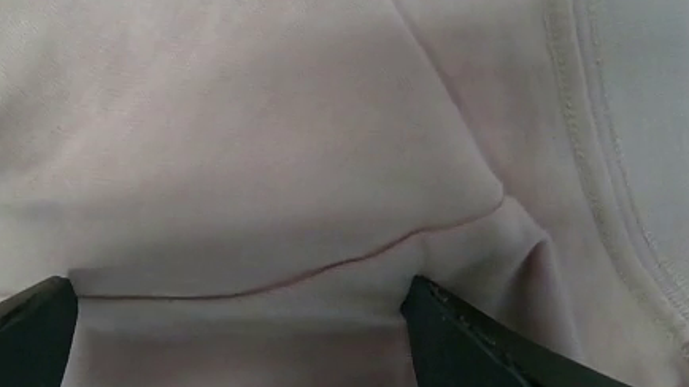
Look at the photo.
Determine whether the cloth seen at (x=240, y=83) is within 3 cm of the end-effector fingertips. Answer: No.
